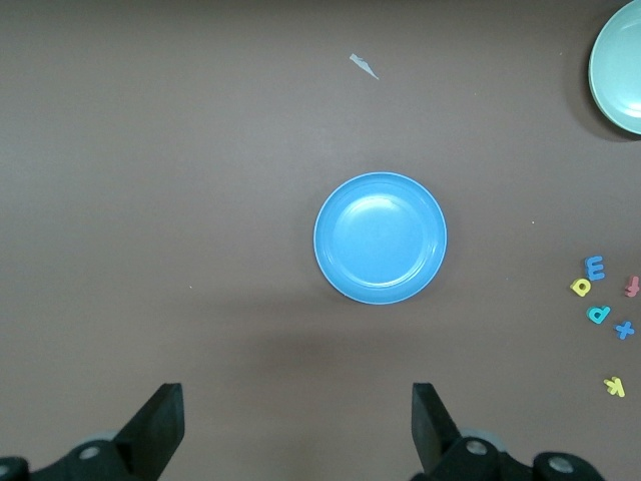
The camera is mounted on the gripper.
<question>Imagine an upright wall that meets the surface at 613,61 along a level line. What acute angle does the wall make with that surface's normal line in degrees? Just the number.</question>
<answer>4</answer>
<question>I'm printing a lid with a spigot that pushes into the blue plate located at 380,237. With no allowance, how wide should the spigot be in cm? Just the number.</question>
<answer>18.3</answer>
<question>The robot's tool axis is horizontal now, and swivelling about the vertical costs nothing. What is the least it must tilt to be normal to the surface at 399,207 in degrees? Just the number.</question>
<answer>86</answer>
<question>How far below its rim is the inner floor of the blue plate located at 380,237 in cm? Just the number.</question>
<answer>1.6</answer>
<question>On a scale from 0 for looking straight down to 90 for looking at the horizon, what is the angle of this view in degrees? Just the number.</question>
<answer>5</answer>
